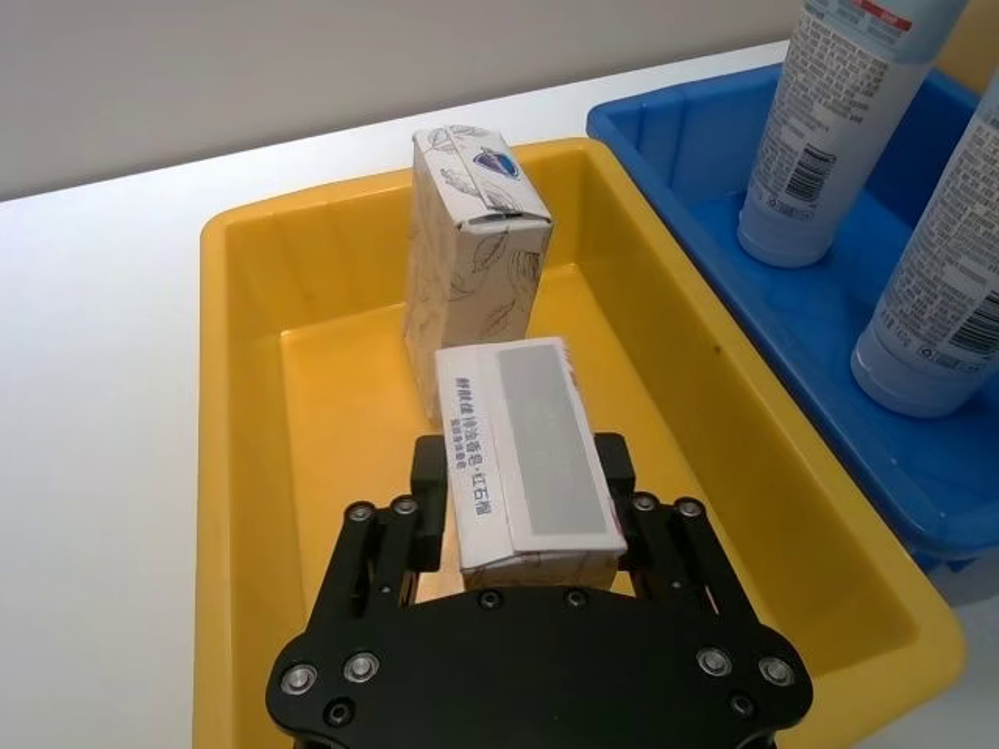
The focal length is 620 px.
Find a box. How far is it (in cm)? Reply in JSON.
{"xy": [525, 476], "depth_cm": 14.4}
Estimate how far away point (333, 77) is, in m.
0.377
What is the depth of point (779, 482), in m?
0.188
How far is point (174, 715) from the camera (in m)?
0.205
